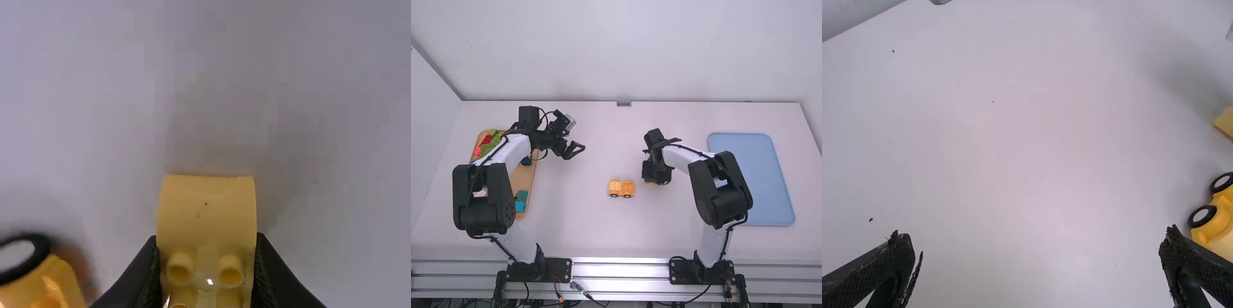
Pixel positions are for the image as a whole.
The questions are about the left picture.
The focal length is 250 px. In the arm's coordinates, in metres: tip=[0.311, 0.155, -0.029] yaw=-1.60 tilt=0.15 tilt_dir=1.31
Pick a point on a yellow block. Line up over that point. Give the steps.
Yellow block: pixel (205, 208)
Going straight down, the gripper lands at: (208, 249)
Offset right in the picture ~ 0.000 m
Offset up in the picture ~ 0.023 m
Picture right, in the arm's axes = (cos(yaw), sin(yaw)) = (cos(-1.60), sin(-1.60)) = (-0.029, -1.000)
Picture up, in the arm's axes = (-sin(yaw), cos(yaw)) = (1.000, -0.029)
Move = offset right * picture right + offset up * picture up = 0.000 * (-0.029, -1.000) + 0.023 * (1.000, -0.029) = (0.023, -0.001) m
New position = tip + move = (0.311, 0.155) + (0.023, -0.001) = (0.334, 0.154) m
Distance to move = sqrt(0.023**2 + (-0.001)**2) = 0.023 m
Lined up already (within 0.02 m)? 0.023 >= 0.02, so no
